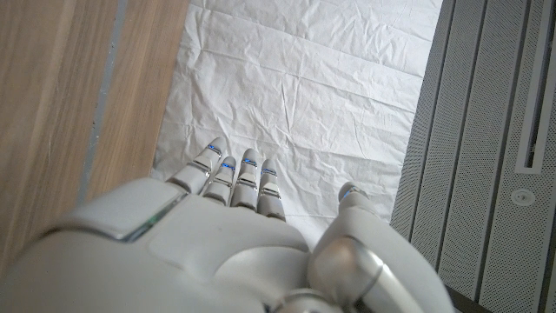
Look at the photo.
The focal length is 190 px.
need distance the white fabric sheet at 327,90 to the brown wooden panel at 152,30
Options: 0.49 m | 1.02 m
0.49 m
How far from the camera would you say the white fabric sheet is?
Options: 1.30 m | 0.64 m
0.64 m
